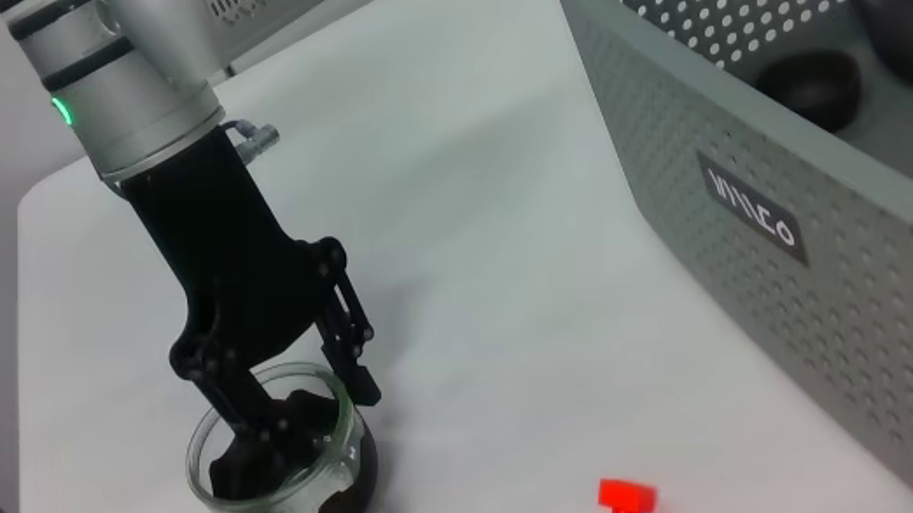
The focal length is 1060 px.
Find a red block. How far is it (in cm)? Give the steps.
Position in the image: (630, 501)
Opposite edges: (599, 495), (653, 509)
Apparent size = sqrt((653 - 599)**2 + (509 - 495)**2) = 56 px
Actual size ~ 2.0 cm
Distance = focal length * actual size / apparent size = 1060 * 2.0 / 56 = 37.9 cm
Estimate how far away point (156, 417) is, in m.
0.553
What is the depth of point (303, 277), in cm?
42.4
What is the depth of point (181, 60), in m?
0.364
